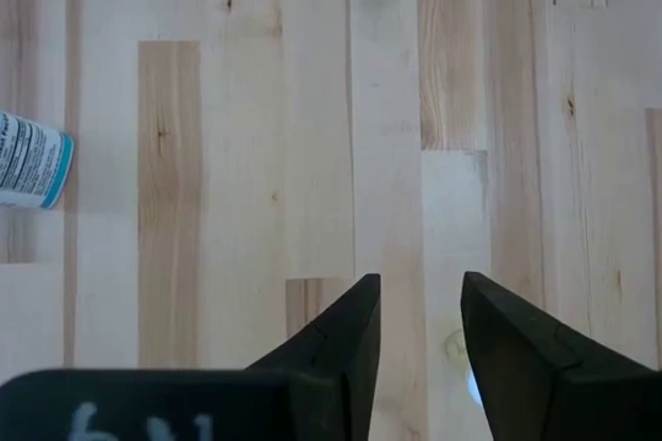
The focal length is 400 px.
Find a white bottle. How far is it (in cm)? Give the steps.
Pixel: (30, 148)
Edges: (25, 206), (31, 121)
Apparent size = sqrt((31 - 25)^2 + (206 - 121)^2) = 85 px
True size ≈ 4.7 cm
Distance = focal length * true size / apparent size = 400 * 4.7 / 85 = 22.1 cm
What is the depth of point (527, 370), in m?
0.066
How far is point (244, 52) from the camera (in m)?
0.253
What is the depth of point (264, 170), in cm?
25.0
